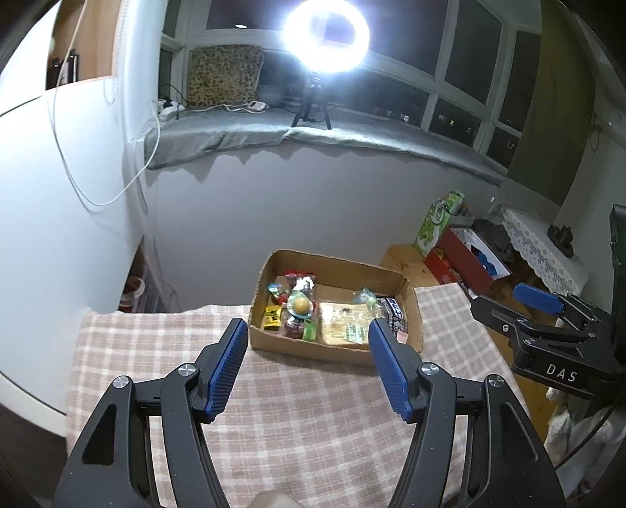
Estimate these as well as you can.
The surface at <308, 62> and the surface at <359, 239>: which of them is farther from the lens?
The surface at <359, 239>

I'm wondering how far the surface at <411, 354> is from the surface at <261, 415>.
27.0cm

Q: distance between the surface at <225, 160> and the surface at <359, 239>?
58.0cm

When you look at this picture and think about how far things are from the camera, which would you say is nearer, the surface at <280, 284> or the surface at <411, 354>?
The surface at <411, 354>

